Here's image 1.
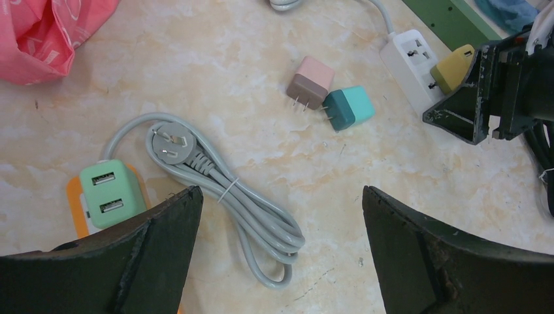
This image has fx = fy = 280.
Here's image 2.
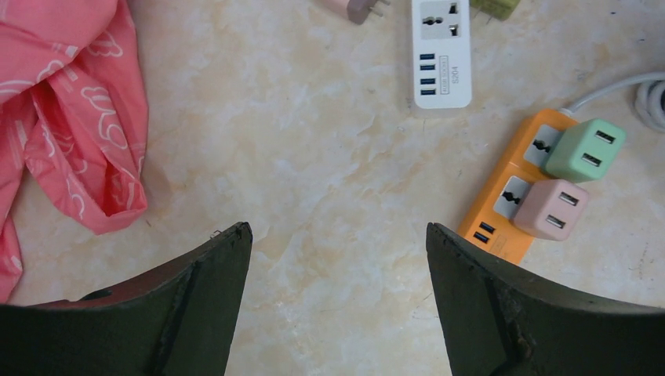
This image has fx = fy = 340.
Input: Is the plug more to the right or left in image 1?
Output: Right.
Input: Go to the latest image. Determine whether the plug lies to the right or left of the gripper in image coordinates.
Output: Right.
